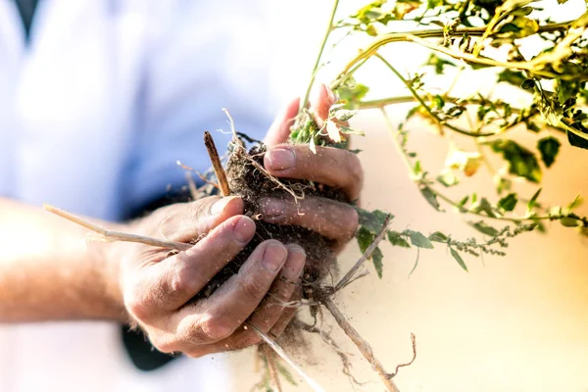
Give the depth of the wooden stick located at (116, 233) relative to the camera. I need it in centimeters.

44

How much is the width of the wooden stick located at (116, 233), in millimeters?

5

